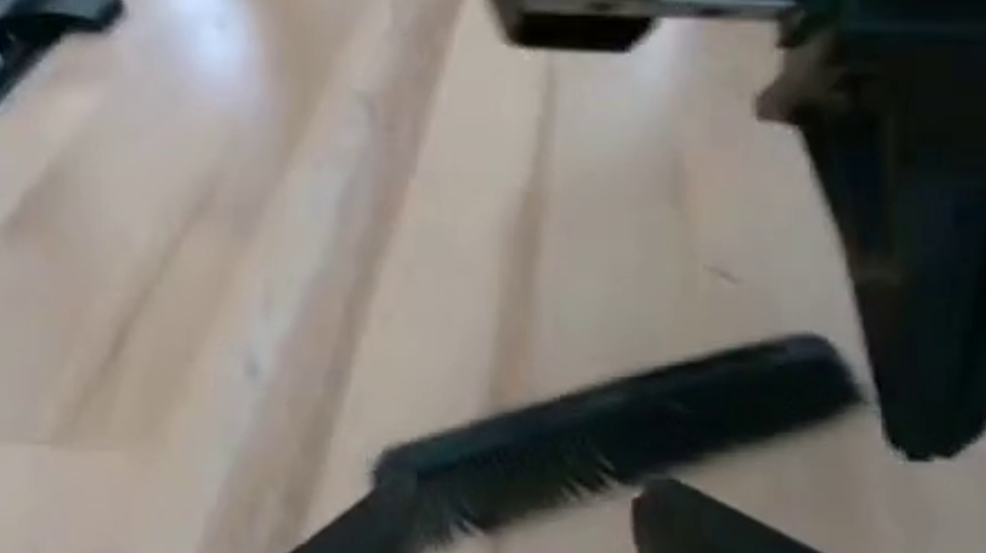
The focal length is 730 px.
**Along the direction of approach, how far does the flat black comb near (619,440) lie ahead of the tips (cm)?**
The remaining forward travel before the fingers are even with the flat black comb near (619,440) is 6.9 cm.

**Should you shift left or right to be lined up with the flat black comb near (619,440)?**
To center on the flat black comb near (619,440), the arm must translate right.

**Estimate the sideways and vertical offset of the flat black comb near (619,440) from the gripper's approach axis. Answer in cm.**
Aligning the claw with the flat black comb near (619,440) in the gripper frame takes 3.0 cm right and 2.2 cm down.

